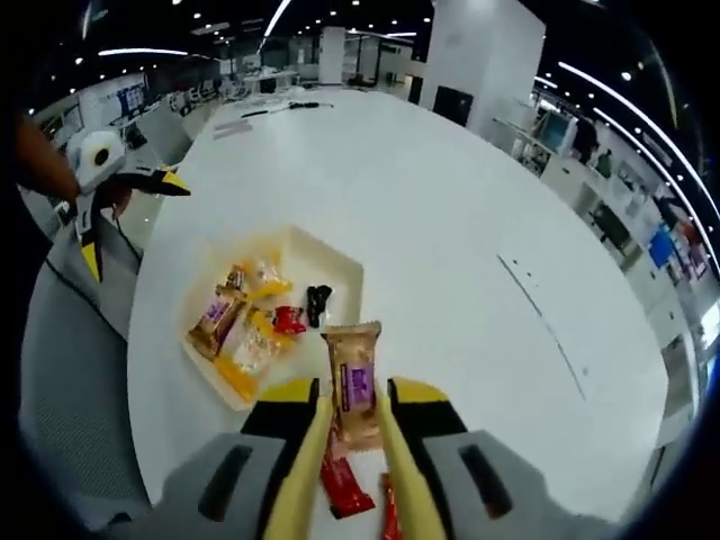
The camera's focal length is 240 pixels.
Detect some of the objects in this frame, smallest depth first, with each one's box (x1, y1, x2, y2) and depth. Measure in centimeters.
red candy wrapper: [274, 306, 306, 335], 22.5 cm
yellow snack packet: [238, 250, 292, 302], 24.7 cm
black wrapped candy: [306, 285, 333, 328], 25.5 cm
beige hexagonal tray: [177, 226, 363, 411], 29.6 cm

